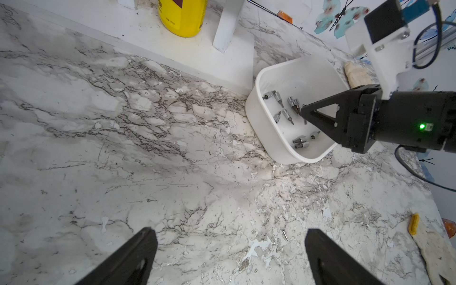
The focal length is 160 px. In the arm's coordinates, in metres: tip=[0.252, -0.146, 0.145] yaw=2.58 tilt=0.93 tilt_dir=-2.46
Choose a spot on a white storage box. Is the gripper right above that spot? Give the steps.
White storage box: pixel (276, 152)
Going straight down, the gripper lands at: (188, 225)
Offset right in the picture ≈ 0.124 m
Offset up in the picture ≈ 0.099 m
Picture right, in the arm's axes = (cos(yaw), sin(yaw)) = (cos(2.58), sin(2.58)) = (-0.846, 0.533)
Picture up, in the arm's axes = (-sin(yaw), cos(yaw)) = (-0.533, -0.846)
Move = offset right * picture right + offset up * picture up = 0.124 * (-0.846, 0.533) + 0.099 * (-0.533, -0.846) = (-0.158, -0.018) m
New position = tip + move = (0.252, -0.146) + (-0.158, -0.018) = (0.094, -0.164) m
Distance to move = sqrt((-0.158)^2 + (-0.018)^2) = 0.159 m
Lined up (within 0.02 m)? 0.159 >= 0.02, so no
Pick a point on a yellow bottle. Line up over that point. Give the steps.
Yellow bottle: pixel (182, 17)
Going straight down, the gripper lands at: (188, 225)
Offset right in the picture ≈ -0.049 m
Offset up in the picture ≈ 0.274 m
Picture right, in the arm's axes = (cos(yaw), sin(yaw)) = (cos(2.58), sin(2.58)) = (-0.846, 0.533)
Picture up, in the arm's axes = (-sin(yaw), cos(yaw)) = (-0.533, -0.846)
Move = offset right * picture right + offset up * picture up = -0.049 * (-0.846, 0.533) + 0.274 * (-0.533, -0.846) = (-0.105, -0.258) m
New position = tip + move = (0.252, -0.146) + (-0.105, -0.258) = (0.147, -0.404) m
Distance to move = sqrt((-0.105)^2 + (-0.258)^2) = 0.279 m
Lined up before the move (within 0.02 m)? 0.279 >= 0.02, so no
